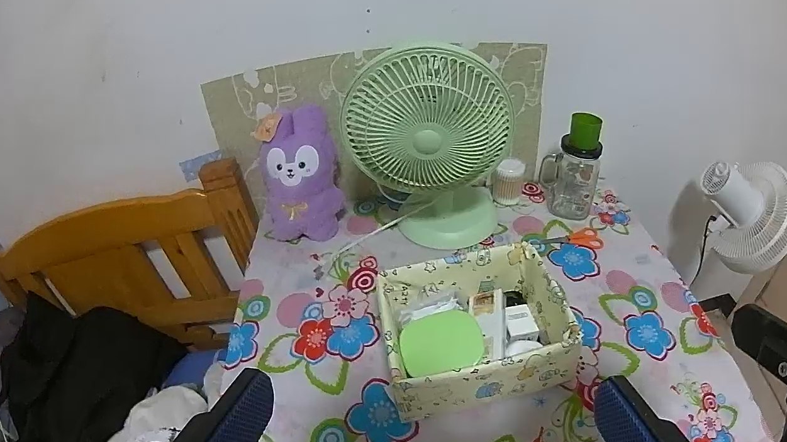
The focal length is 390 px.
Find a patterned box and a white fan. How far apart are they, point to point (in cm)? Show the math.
Patterned box: pixel (513, 266), depth ≈ 48.6 cm
White fan: pixel (757, 198), depth ≈ 64.2 cm
Offset across the image ≈ 66.2 cm
Depth offset = 64.2 − 48.6 = 15.6 cm
Total distance = √(offset across the image² + depth offset²) = √(66.2² + 15.6²) = 68.0 cm
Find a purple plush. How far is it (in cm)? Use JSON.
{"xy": [299, 158], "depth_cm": 57.7}
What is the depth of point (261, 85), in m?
0.549
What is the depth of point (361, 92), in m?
0.417
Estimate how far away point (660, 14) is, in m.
0.533
